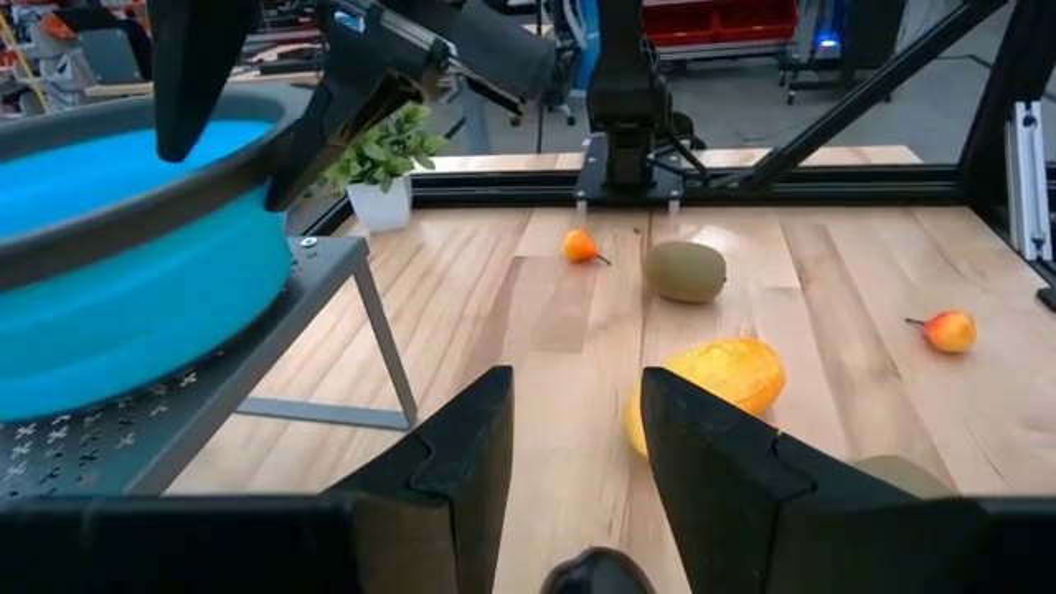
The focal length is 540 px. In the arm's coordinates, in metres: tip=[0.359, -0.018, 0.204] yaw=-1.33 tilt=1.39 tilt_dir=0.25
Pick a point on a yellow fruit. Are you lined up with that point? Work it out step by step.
Yellow fruit: pixel (735, 368)
Spot straight below the gripper: below the image
Error right in the image ≈ 0.110 m
Error up in the image ≈ 0.188 m
Image right, in the arm's axes = (cos(yaw), sin(yaw)) = (cos(-1.33), sin(-1.33)) = (0.238, -0.971)
Image up, in the arm's axes = (-sin(yaw), cos(yaw)) = (0.971, 0.238)
Move = error right · image right + error up · image up = 0.110 · (0.238, -0.971) + 0.188 · (0.971, 0.238) = (0.209, -0.062) m
Target = tip + move = (0.359, -0.018) + (0.209, -0.062) = (0.568, -0.080) m
Length of the move = √(0.209² + (-0.062)²) = 0.218 m
Lined up (within 0.02 m)? 0.218 ≥ 0.02, so no
